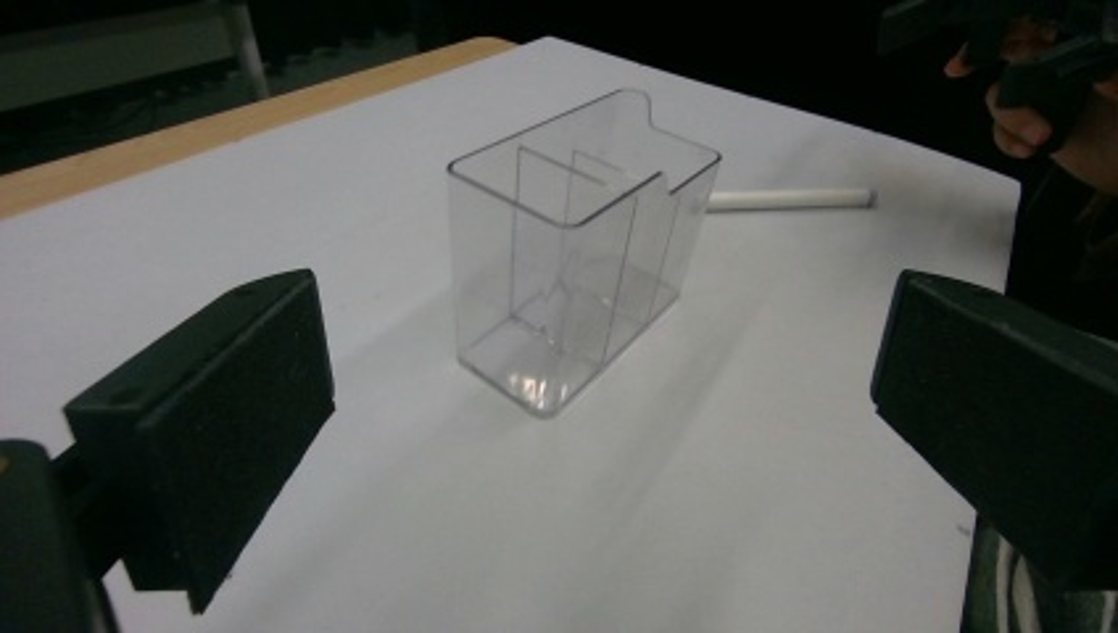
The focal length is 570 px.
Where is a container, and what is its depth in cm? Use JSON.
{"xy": [581, 196], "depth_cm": 25.1}
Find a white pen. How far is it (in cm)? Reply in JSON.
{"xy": [763, 199], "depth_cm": 40.4}
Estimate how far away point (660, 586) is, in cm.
20.1
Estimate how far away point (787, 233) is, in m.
0.391
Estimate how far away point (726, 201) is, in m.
0.399
